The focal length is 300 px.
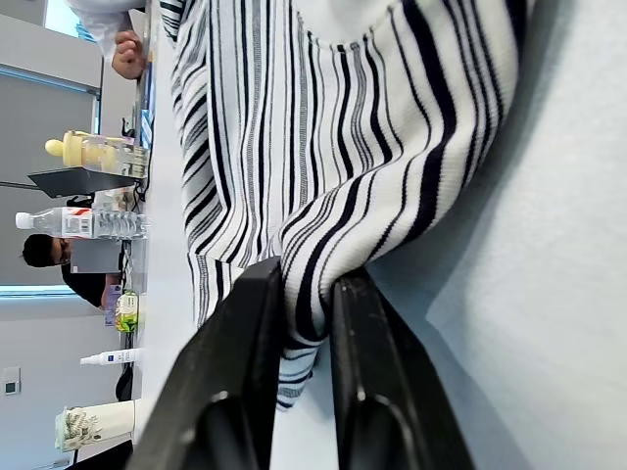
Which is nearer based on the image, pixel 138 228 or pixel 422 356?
pixel 422 356

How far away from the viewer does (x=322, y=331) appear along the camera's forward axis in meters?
0.078

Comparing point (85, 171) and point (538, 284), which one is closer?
point (538, 284)

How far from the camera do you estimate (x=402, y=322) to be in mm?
66

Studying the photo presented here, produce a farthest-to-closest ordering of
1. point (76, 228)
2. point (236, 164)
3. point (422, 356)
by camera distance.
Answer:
point (76, 228)
point (236, 164)
point (422, 356)

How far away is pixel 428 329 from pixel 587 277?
4.0 centimetres

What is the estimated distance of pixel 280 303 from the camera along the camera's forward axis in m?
0.077

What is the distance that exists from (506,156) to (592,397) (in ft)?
0.197

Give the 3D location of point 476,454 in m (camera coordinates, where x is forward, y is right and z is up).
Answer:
(0.083, 0.045, -0.058)

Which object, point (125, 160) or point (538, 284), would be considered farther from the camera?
point (125, 160)

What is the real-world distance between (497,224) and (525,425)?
0.171ft

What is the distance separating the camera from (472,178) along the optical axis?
7.7cm

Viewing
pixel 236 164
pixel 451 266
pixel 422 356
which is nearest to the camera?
pixel 422 356

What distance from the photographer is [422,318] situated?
0.300 ft

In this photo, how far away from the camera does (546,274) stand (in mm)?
74

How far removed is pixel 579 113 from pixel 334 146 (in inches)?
2.83

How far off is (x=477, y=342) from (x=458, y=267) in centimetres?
2.1

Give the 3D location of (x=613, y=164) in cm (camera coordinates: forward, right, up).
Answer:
(6.6, 6.7, 1.9)

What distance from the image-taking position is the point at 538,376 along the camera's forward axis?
74mm

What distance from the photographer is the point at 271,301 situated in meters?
0.068

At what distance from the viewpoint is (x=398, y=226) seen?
7.3cm

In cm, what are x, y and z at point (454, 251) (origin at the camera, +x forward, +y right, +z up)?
(8.5, 4.0, 0.0)

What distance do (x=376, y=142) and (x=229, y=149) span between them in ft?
0.458
